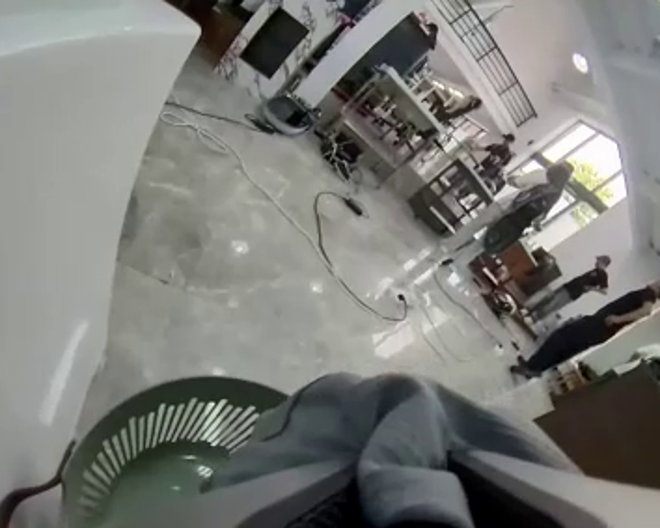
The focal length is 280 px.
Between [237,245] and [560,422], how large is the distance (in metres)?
1.07

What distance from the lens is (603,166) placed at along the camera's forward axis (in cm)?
478.0

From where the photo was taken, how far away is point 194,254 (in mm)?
801

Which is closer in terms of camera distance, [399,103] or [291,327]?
[291,327]

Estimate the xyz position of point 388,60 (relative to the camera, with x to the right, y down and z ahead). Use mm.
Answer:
(431, -1884, 2355)

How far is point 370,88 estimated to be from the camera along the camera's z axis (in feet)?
7.68

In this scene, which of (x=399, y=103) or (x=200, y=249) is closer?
(x=200, y=249)

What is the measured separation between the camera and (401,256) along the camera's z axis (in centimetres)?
182.4

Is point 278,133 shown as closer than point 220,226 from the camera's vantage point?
No

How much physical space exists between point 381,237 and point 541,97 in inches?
365.24

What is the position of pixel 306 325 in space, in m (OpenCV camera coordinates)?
(-0.077, 0.191, 0.886)

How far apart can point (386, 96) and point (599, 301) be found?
4985mm

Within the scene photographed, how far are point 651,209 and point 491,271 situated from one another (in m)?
3.04

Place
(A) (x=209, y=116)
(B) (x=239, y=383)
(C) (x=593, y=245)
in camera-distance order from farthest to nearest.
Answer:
(C) (x=593, y=245), (A) (x=209, y=116), (B) (x=239, y=383)

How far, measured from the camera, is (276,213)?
120.0cm

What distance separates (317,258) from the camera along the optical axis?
1175 millimetres

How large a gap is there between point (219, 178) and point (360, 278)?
2.342 feet

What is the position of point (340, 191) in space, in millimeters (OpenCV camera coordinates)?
(57, -468, 1841)

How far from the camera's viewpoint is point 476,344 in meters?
1.77

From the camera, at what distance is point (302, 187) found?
1.52 m

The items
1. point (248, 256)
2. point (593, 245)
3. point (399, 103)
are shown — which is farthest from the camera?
point (593, 245)

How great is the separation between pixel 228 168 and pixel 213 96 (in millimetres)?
689

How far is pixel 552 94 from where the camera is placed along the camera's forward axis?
6.57 meters
